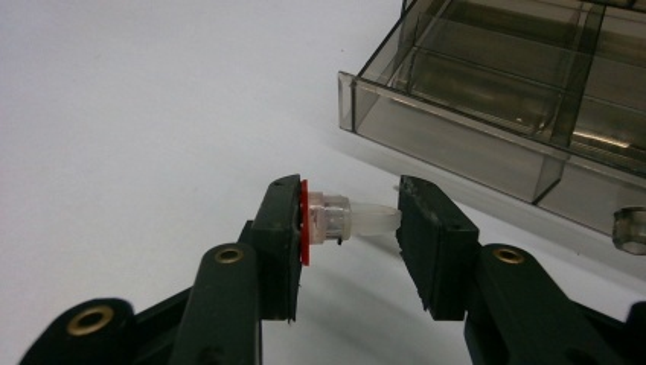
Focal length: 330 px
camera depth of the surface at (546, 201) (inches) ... 4.4
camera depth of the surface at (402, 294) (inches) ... 5.2
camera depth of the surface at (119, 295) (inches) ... 5.3
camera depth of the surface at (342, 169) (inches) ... 6.7
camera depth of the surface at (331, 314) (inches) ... 5.0
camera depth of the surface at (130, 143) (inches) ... 7.3
